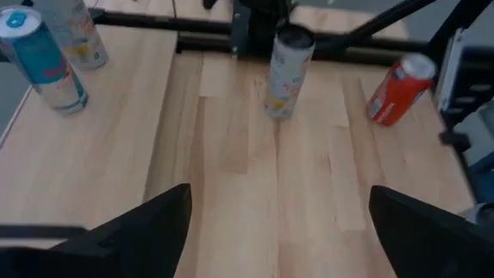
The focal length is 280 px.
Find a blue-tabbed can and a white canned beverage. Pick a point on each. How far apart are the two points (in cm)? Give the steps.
Blue-tabbed can: at (18, 31), depth ≈ 30.0 cm
White canned beverage: at (294, 38), depth ≈ 38.2 cm
Difference across the image ≈ 30.9 cm
Depth difference = 38.2 - 30.0 = 8.2 cm
Total distance = sqrt(difference across the image^2 + depth difference^2) = sqrt(30.9^2 + 8.2^2) = 32.0 cm
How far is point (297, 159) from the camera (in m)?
0.468
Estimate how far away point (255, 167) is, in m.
0.450
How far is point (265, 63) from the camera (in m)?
0.573
